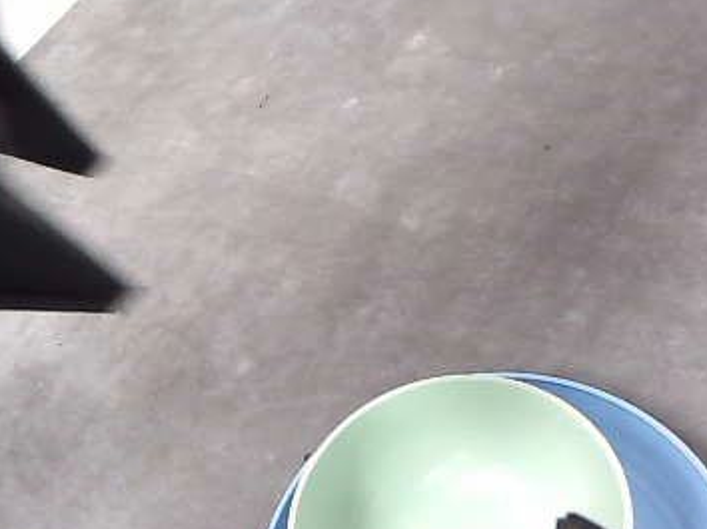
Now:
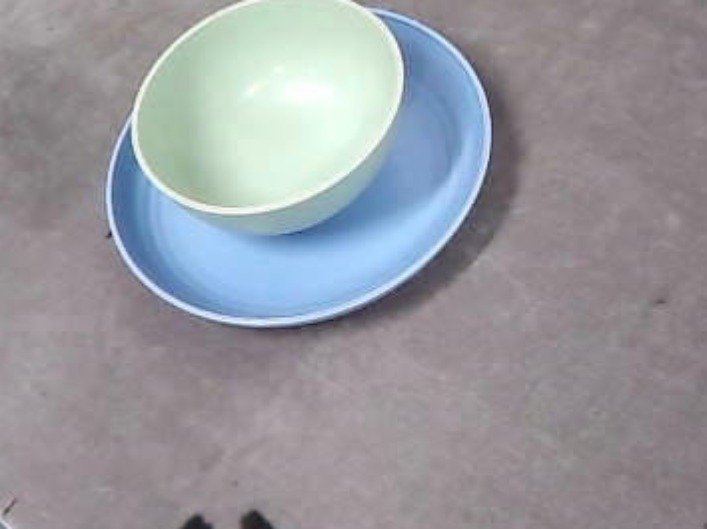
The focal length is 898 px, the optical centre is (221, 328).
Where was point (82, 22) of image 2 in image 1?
[89, 336]
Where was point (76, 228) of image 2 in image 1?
out of view
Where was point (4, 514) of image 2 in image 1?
out of view
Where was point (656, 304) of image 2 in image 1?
out of view
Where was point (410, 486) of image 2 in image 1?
out of view
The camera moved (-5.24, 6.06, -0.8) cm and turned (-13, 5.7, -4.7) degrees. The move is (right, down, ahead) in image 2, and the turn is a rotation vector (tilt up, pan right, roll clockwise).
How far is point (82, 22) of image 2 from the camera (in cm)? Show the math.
Same point in image 1: (89, 336)
Lens distortion: small
Without the rotation = (89, 336) rotated by (13, -5.7, 4.7) degrees = (0, 112)
Shift in y = 112 − 22 = 90 px
Pixels from centre = 112 − 328 = -216 px
Depth = (focal length × move down − pixels from centre × move ahead) ÷ shift = (898 × 6.06 − (-216) × (-0.8)) ÷ 90 = (5441.88 − 172.8) ÷ 90 = 5269.08 ÷ 90 = 58.5 cm
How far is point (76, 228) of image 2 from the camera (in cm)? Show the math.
Same point in image 1: out of view, so can't triangulate
Depth by eye ≈ 50.9 cm
